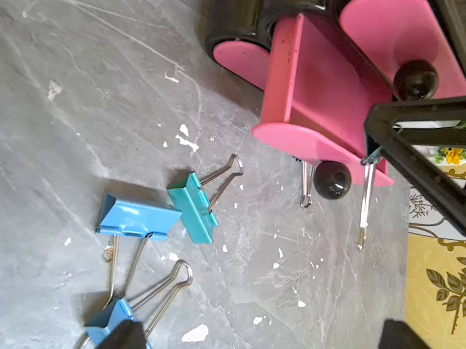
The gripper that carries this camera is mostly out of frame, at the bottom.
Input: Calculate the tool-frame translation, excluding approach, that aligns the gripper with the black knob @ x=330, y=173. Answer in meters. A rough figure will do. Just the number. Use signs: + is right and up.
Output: 0.06, -0.04
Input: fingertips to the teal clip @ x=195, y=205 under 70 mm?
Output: No.
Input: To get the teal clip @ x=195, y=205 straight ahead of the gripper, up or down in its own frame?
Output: down
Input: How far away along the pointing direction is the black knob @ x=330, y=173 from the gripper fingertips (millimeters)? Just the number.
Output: 158
